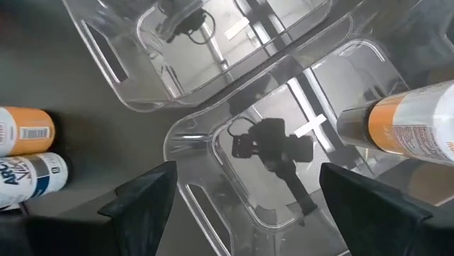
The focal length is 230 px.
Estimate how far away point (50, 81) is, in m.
0.34
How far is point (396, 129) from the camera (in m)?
0.18
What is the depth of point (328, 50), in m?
0.27
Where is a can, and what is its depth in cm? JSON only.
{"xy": [33, 173], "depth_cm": 28.4}
